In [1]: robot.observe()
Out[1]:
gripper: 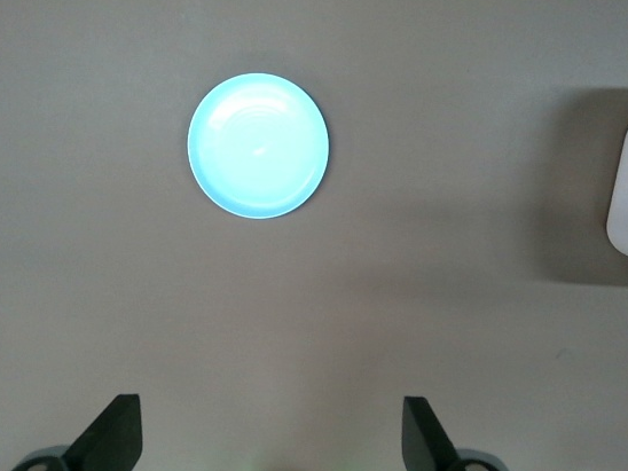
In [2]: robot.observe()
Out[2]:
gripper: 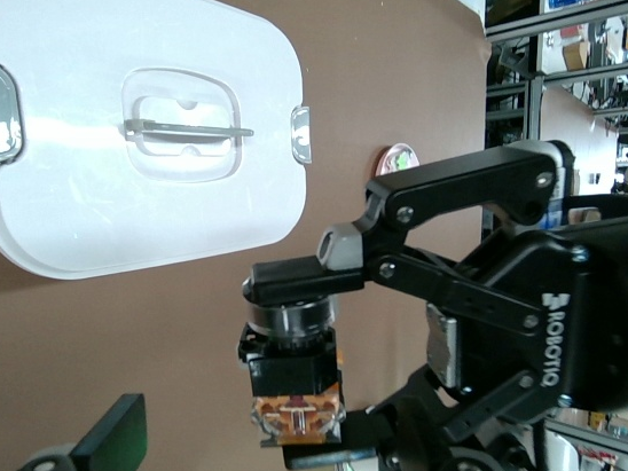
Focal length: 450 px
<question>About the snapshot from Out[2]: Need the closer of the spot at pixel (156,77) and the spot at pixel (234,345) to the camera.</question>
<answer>the spot at pixel (156,77)</answer>
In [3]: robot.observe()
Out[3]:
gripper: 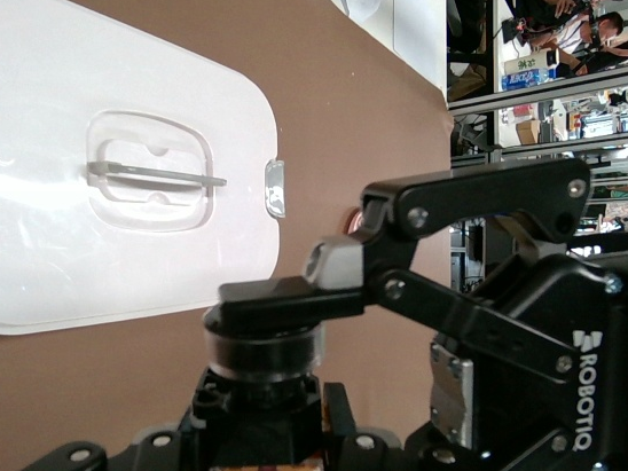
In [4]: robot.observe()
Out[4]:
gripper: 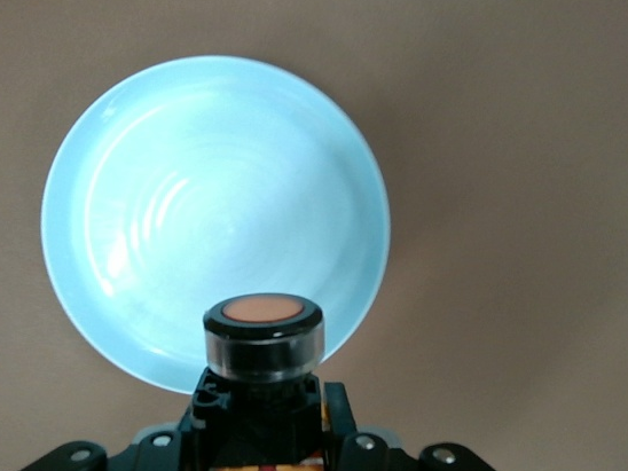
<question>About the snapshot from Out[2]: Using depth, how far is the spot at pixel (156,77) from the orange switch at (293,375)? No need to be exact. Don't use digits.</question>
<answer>twelve inches</answer>
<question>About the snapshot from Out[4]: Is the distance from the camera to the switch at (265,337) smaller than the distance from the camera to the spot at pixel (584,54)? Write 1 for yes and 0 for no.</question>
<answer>1</answer>
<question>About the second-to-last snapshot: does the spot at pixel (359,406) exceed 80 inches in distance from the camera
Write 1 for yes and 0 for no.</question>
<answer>0</answer>
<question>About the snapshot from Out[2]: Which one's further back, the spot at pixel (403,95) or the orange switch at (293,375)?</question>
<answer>the spot at pixel (403,95)</answer>
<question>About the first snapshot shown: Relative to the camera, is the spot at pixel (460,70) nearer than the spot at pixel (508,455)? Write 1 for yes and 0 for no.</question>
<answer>1</answer>
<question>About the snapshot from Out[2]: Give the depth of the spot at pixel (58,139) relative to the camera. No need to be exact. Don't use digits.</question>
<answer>twelve inches</answer>
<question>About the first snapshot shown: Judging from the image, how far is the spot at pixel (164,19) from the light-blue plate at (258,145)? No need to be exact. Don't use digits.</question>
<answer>eight inches</answer>
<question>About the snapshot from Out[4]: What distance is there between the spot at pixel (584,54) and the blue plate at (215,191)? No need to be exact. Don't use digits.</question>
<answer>nine inches</answer>
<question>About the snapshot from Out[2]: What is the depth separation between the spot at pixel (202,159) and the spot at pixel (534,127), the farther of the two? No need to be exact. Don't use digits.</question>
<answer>forty-nine inches</answer>
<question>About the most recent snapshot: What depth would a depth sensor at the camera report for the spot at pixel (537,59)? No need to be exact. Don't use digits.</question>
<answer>eleven inches</answer>
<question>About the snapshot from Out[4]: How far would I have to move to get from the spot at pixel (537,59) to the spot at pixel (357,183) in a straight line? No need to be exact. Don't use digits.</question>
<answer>five inches</answer>
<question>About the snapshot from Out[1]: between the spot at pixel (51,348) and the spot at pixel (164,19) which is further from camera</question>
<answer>the spot at pixel (51,348)</answer>
